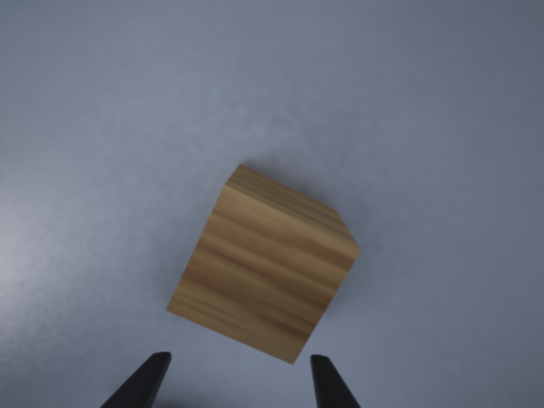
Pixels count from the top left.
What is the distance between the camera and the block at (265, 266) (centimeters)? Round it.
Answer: 9 cm
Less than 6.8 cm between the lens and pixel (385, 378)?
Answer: nope
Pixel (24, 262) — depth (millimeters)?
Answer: 131 mm
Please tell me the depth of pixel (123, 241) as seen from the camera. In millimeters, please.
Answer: 128 mm
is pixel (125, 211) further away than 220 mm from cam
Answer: nope
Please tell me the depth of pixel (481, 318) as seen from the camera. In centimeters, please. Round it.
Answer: 13 cm
